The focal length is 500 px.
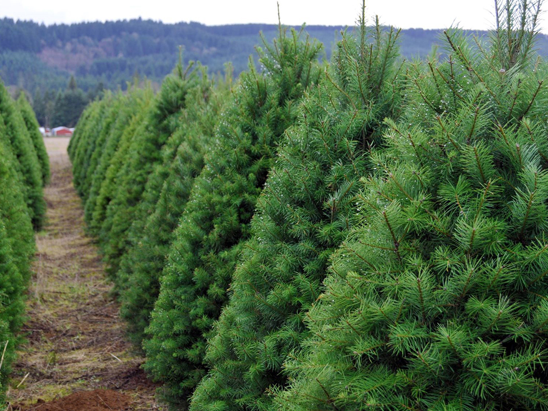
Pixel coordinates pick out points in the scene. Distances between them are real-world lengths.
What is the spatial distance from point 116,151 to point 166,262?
967cm

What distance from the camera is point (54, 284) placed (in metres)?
10.6

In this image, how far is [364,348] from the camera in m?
1.84

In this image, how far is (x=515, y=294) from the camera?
179 cm

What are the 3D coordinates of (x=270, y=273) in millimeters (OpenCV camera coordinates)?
(-22, 425, 3117)

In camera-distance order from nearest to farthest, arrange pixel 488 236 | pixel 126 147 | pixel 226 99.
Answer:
1. pixel 488 236
2. pixel 226 99
3. pixel 126 147

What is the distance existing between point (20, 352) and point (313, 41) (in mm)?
6025

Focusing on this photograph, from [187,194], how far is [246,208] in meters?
1.65

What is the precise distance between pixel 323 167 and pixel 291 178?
0.21 meters

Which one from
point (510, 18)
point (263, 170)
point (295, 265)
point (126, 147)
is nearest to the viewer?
point (510, 18)

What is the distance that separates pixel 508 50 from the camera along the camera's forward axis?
7.81 feet

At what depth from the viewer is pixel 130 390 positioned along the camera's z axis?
20.0 feet

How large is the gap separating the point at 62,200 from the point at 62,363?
1729 cm

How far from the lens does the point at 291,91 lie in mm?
4613

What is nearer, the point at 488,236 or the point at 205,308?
the point at 488,236

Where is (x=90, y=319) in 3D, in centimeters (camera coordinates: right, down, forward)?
(-329, 205, 883)

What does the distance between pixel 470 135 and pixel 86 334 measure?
7714 mm

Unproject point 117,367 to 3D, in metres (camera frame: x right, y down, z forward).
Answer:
(-2.17, 2.24, 6.83)

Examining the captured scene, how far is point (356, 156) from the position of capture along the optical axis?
10.1ft

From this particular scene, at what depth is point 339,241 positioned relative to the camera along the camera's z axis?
9.46 feet

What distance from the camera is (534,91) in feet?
6.43

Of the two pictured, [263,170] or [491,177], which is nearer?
[491,177]

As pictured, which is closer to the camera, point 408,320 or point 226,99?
point 408,320
